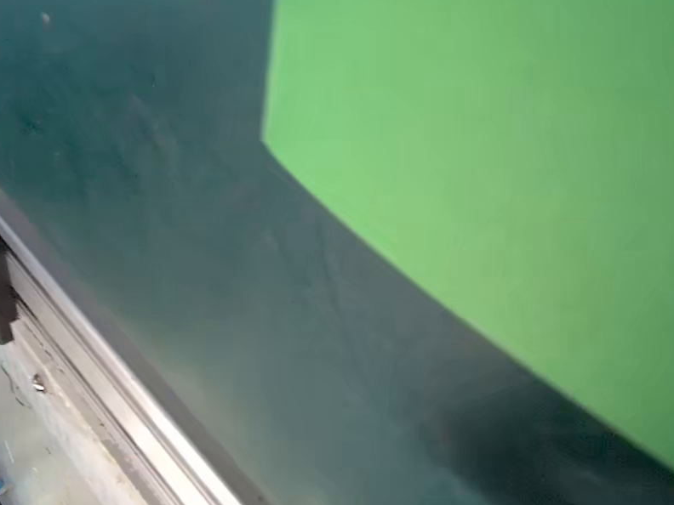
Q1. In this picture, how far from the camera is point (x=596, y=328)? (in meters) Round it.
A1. Approximately 0.08 m.

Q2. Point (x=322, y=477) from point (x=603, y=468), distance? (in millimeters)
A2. 75 mm or so.

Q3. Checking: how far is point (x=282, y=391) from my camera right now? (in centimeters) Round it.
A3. Roughly 14 cm from the viewpoint.

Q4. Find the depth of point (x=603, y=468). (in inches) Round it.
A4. Looks like 3 in.

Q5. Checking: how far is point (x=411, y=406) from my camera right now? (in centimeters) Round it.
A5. It's about 11 cm away.

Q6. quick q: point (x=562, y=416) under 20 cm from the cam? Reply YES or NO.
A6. YES

